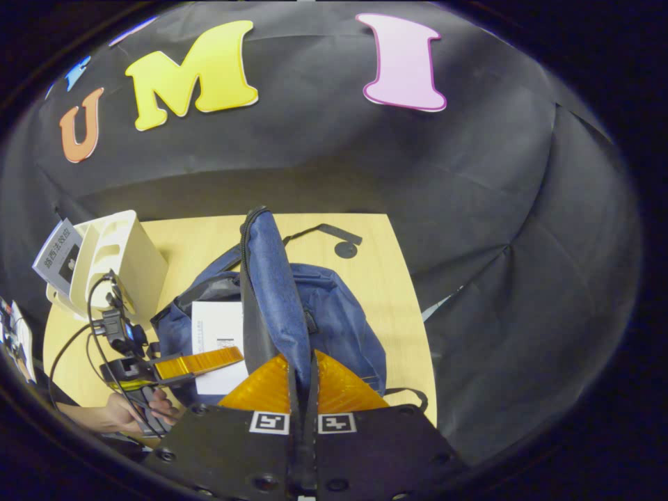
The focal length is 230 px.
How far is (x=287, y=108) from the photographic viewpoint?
387 millimetres

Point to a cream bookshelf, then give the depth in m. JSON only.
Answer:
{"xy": [122, 261], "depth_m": 0.303}

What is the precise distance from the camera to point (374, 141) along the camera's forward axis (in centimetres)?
46.1

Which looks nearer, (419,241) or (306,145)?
(306,145)

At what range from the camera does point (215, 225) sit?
0.61 m

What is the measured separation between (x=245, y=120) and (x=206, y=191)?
25.8 cm

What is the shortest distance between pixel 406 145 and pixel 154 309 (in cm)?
73.7

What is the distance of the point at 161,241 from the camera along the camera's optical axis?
0.56 meters

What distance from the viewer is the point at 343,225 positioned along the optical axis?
2.144 ft

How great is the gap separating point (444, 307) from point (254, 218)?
3.265ft

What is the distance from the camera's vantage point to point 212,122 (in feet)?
1.29

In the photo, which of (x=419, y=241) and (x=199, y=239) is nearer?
(x=199, y=239)

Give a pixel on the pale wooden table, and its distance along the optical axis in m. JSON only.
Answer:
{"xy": [396, 292], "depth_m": 0.518}

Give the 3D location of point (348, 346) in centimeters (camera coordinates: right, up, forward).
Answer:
(3.0, -18.0, 35.5)

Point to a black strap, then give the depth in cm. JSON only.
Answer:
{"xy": [344, 236], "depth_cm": 61.9}

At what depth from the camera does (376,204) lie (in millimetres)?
655

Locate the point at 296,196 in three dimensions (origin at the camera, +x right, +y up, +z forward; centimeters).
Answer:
(-9.8, 16.9, 60.4)

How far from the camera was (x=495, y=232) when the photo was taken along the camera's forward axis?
58.8 cm

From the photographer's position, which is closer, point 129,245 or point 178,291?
point 129,245

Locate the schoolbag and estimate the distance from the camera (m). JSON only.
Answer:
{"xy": [320, 313], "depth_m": 0.405}

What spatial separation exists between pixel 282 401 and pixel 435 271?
2.621ft
